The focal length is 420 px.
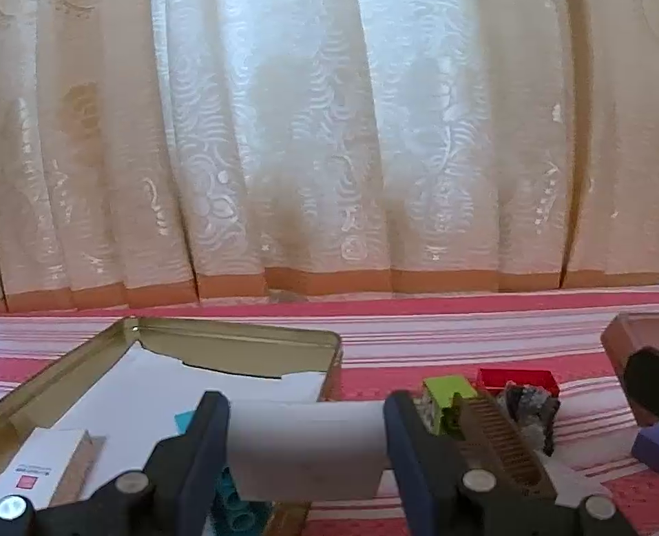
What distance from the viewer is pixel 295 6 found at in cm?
42.1

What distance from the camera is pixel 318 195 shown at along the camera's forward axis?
0.487 m

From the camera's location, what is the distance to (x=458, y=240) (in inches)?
20.63

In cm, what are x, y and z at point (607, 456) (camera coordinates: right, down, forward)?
(19.4, 12.5, 22.2)

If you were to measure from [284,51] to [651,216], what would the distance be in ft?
1.962

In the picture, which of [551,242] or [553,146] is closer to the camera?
[553,146]

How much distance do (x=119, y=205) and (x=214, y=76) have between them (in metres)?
0.191

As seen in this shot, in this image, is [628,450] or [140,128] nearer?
[628,450]

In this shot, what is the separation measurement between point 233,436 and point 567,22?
0.618 m

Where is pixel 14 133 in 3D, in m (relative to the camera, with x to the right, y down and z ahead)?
(-0.397, -0.181, 0.406)

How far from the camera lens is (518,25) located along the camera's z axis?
0.447 m

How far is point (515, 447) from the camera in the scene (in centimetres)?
19.2

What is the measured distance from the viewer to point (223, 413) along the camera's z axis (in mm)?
108

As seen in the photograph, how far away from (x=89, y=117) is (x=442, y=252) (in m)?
0.476

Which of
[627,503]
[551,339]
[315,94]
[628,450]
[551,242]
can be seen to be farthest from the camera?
[551,242]

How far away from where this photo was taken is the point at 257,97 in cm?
47.6

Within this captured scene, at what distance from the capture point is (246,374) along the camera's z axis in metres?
0.336

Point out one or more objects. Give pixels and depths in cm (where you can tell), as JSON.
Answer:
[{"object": "red tray", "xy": [516, 378]}, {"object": "teal brick", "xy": [239, 517], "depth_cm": 16.9}, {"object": "small white box", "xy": [39, 472], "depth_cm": 17.0}, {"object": "white block", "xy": [308, 447], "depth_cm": 10.7}, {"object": "green brick", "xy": [445, 395], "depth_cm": 26.3}, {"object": "brown comb", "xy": [500, 440], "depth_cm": 19.9}]
